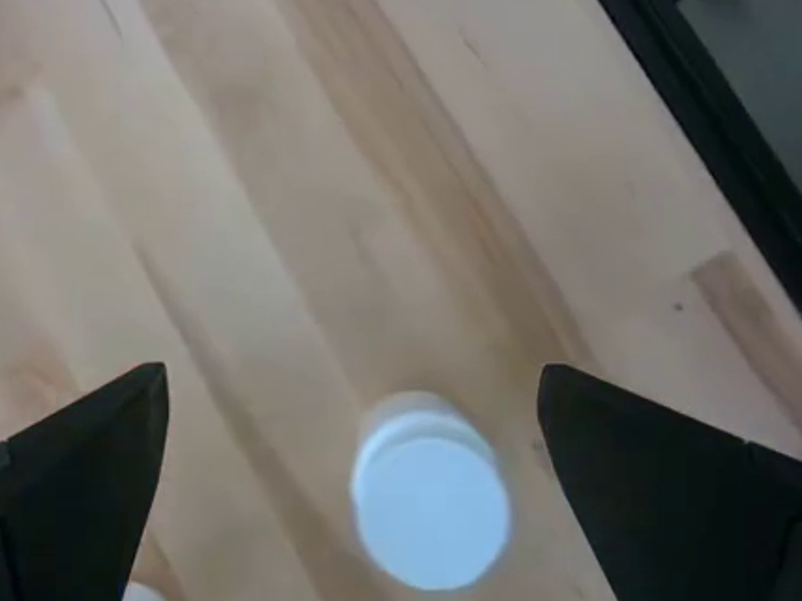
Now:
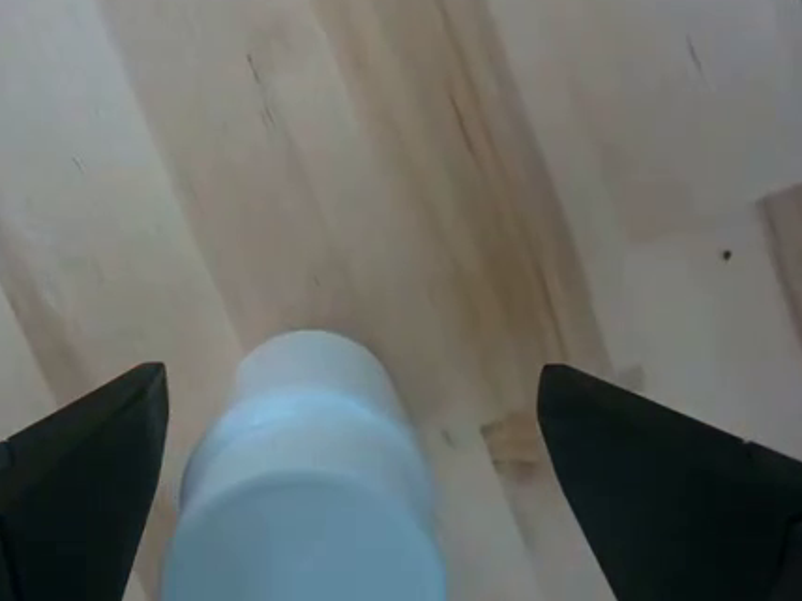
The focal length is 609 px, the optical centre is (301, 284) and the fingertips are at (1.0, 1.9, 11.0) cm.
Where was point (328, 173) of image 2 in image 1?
[405, 287]
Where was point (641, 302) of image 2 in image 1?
[627, 348]
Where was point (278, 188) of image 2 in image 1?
[374, 301]
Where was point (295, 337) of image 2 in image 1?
[398, 395]
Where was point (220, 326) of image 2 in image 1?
[346, 394]
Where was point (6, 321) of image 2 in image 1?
[208, 406]
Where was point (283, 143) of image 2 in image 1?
[375, 273]
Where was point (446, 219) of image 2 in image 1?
[484, 306]
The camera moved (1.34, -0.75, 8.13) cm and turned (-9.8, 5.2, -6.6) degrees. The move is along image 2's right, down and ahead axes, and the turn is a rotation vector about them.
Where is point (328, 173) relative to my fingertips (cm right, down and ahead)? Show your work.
Match in image 1: (405, 287)
Lens distortion: small
With the camera's turn undone = (405, 287) rotated by (9.8, -5.2, 6.6) degrees = (355, 191)
Disparity in x = 355 - 328 = 27 px
Pixels from centre = 355 - 301 = 54 px
Depth = (focal length * move right - pixels from centre * move ahead) / disparity = (609 * 1.34 - 54 * 8.13) / 27 = (816.06 - 439.02) / 27 = 377.04 / 27 = 14.0 cm
Right of the camera = (x - centre x) * depth / focal length = (328 - 301) * 14.0 / 609 = 0.6 cm
Down from the camera = (y - centre y) * depth / focal length = (173 - 284) * 14.0 / 609 = -2.6 cm
From the fingertips = (right, down, depth) - fingertips = (0.6, -2.6, 14.0) - (1.0, 1.9, 11.0) = (-0.4, -4.5, 3.0) cm
Between the fingers? no
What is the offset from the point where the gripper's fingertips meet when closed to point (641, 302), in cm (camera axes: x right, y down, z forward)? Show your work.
Match in image 1: (627, 348)
Lens distortion: small
With the camera's turn undone = (627, 348) rotated by (9.8, -5.2, 6.6) degrees = (554, 275)
Disparity in x = 554 - 641 = -87 px
Pixels from centre = 554 - 301 = 253 px
Depth = (focal length * move right - pixels from centre * move ahead) / disparity = (609 * 1.34 - 253 * 8.13) / (-87) = (816.06 - 2056.89) / (-87) = -1240.83 / (-87) = 14.3 cm
Right of the camera = (x - centre x) * depth / focal length = (641 - 301) * 14.3 / 609 = 8.0 cm
Down from the camera = (y - centre y) * depth / focal length = (302 - 284) * 14.3 / 609 = 0.4 cm
From the fingertips = (right, down, depth) - fingertips = (8.0, 0.4, 14.3) - (1.0, 1.9, 11.0) = (7.0, -1.5, 3.3) cm
Between the fingers? no
